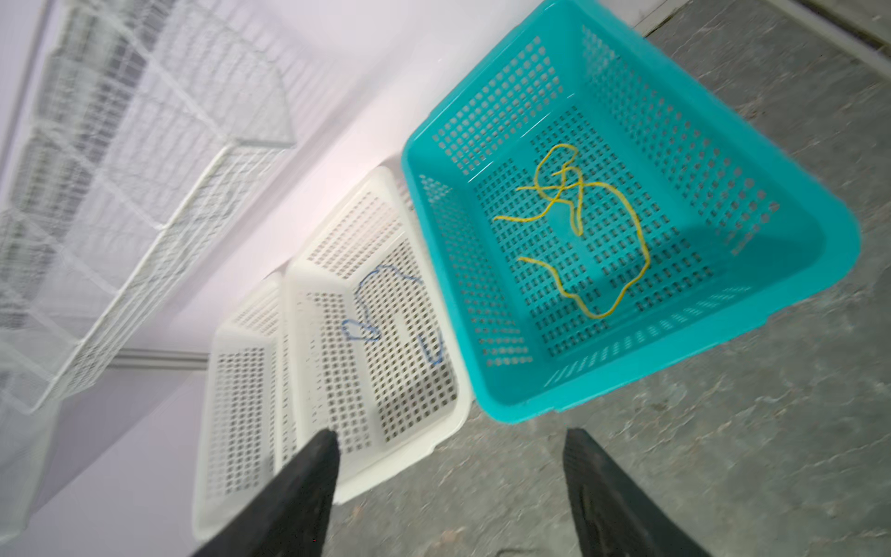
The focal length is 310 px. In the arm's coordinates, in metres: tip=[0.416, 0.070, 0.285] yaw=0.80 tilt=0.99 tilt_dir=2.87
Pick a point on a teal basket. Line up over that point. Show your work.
Teal basket: at (819, 202)
Going straight down, the gripper lands at: (613, 407)
Gap right in the image ≈ 0.145 m
Gap up in the image ≈ 0.109 m
Image right, in the arm's axes = (cos(yaw), sin(yaw)) = (cos(0.80), sin(0.80)) = (0.697, 0.717)
Image up, in the arm's axes = (-sin(yaw), cos(yaw)) = (-0.717, 0.697)
Move = gap right × image right + gap up × image up = 0.145 × (0.697, 0.717) + 0.109 × (-0.717, 0.697) = (0.023, 0.180) m
Goal = tip + move = (0.416, 0.070) + (0.023, 0.180) = (0.439, 0.250) m
Distance to move = √(0.023² + 0.180²) = 0.181 m
Lined up to begin with (within 0.02 m)? 0.181 ≥ 0.02, so no
